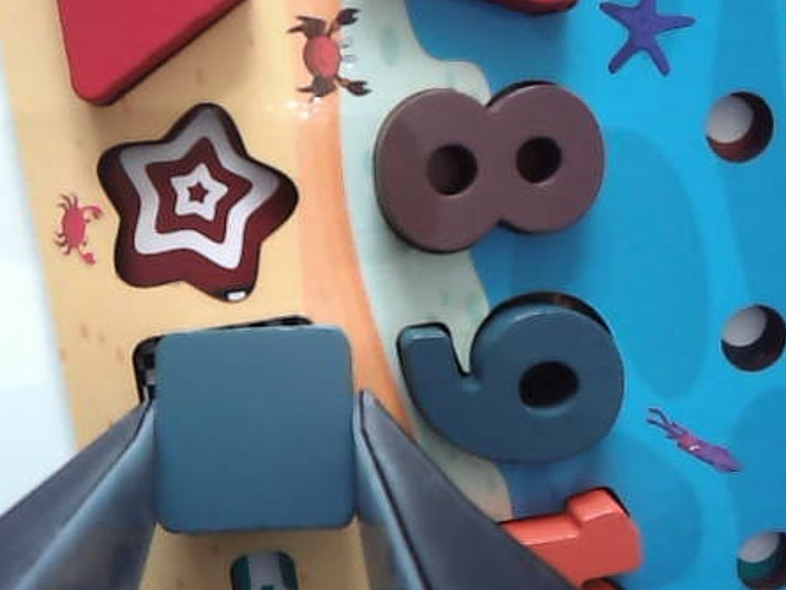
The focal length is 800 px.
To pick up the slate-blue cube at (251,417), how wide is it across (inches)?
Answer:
1.1 inches wide.
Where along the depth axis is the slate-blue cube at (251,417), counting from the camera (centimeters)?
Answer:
Roughly 11.3 centimeters from the viewpoint.
